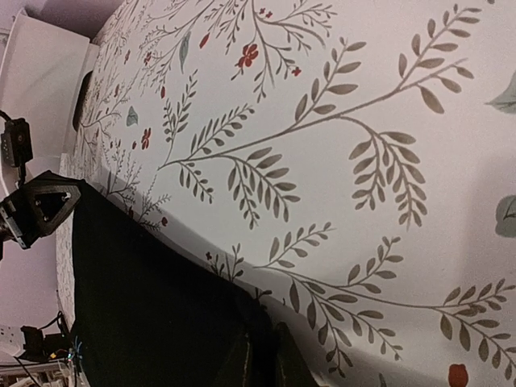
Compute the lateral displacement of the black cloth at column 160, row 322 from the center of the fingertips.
5.9 centimeters to the left
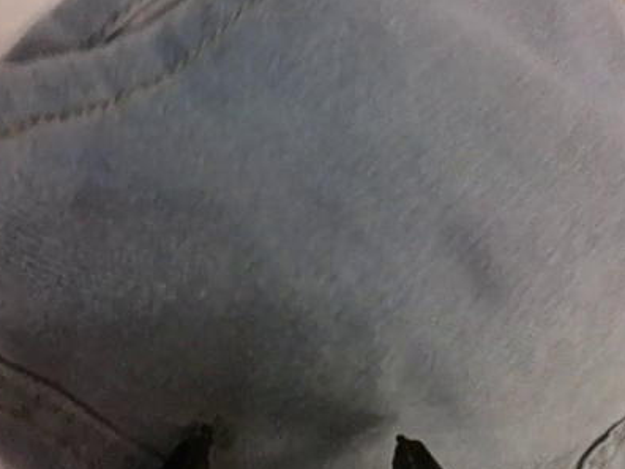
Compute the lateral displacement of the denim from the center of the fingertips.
0.9 centimeters to the right
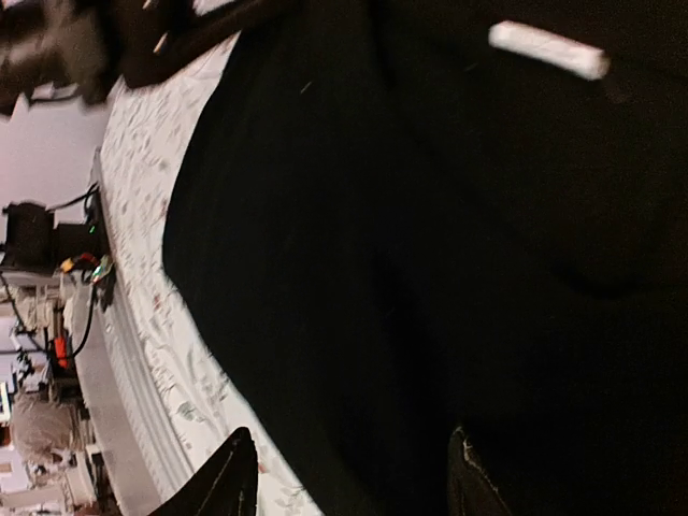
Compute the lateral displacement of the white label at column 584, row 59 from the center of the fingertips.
6.3 centimeters to the right
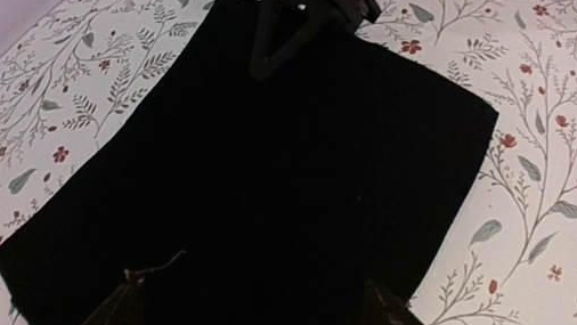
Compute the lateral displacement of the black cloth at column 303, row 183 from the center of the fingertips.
3.3 centimeters to the right
